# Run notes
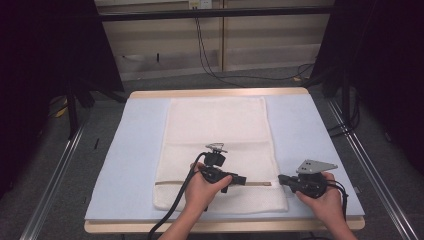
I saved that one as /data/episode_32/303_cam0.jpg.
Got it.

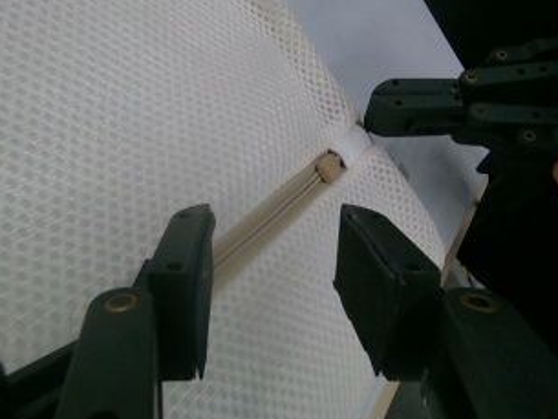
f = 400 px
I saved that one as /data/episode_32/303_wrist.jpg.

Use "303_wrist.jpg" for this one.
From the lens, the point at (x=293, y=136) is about 18.2 cm away.
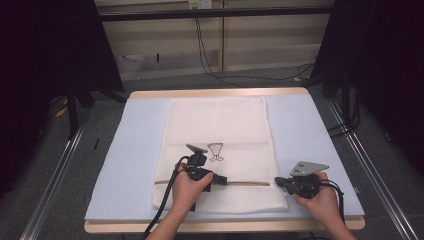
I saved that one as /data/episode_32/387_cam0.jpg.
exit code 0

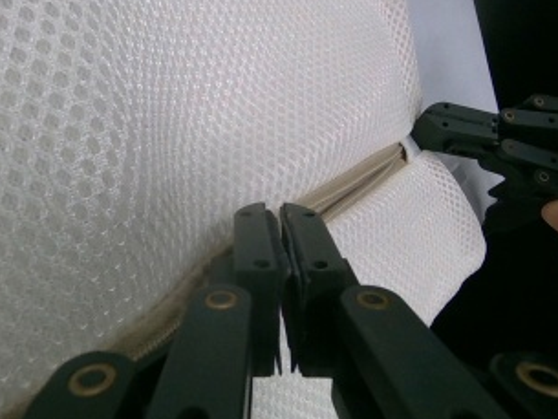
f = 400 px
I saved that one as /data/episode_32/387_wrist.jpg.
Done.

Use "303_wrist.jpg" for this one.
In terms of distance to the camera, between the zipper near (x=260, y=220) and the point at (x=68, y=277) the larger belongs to the zipper near (x=260, y=220).
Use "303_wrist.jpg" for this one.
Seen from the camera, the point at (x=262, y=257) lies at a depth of 15.3 cm.
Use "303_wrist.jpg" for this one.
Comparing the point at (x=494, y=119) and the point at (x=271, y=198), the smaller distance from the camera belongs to the point at (x=271, y=198).
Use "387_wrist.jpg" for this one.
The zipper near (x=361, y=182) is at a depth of 19.1 cm.
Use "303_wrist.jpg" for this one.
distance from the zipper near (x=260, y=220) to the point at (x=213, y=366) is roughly 5.7 cm
